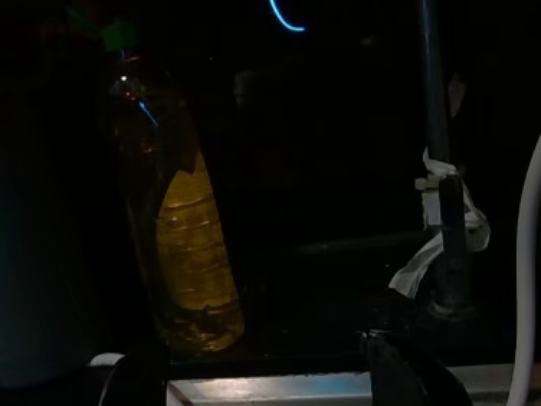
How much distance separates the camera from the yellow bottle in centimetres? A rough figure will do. Approximately 45 centimetres.
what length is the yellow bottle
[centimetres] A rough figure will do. It measures roughly 25 centimetres.
